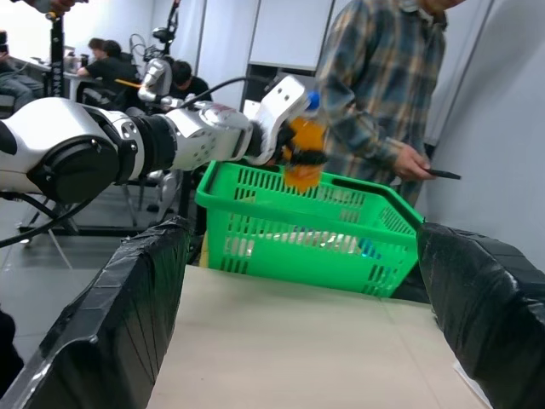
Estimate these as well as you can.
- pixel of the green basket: (298, 247)
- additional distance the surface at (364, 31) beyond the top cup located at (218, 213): Not found.
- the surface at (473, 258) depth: 7.3 cm.
